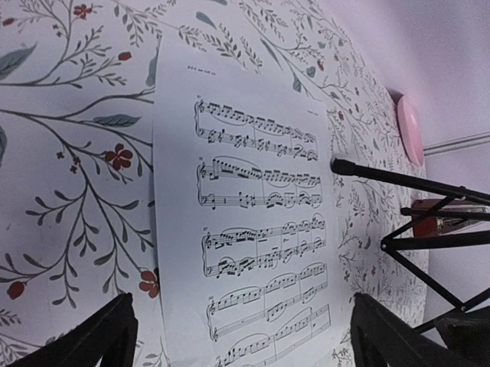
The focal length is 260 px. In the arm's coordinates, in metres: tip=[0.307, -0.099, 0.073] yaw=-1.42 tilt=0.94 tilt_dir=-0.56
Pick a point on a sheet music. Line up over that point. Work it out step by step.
Sheet music: pixel (247, 219)
Spot straight below the gripper: (166, 284)
Error right in the image ≈ 0.065 m
Error up in the image ≈ 0.043 m
Image right, in the arm's axes = (cos(yaw), sin(yaw)) = (cos(-1.42), sin(-1.42)) = (0.150, -0.989)
Image up, in the arm's axes = (-sin(yaw), cos(yaw)) = (0.989, 0.150)
Move = error right × image right + error up × image up = 0.065 × (0.150, -0.989) + 0.043 × (0.989, 0.150) = (0.052, -0.058) m
Goal = tip + move = (0.307, -0.099) + (0.052, -0.058) = (0.359, -0.157) m
Distance to move = √(0.052² + (-0.058)²) = 0.078 m
Lined up before moving (within 0.02 m)? 0.078 ≥ 0.02, so no
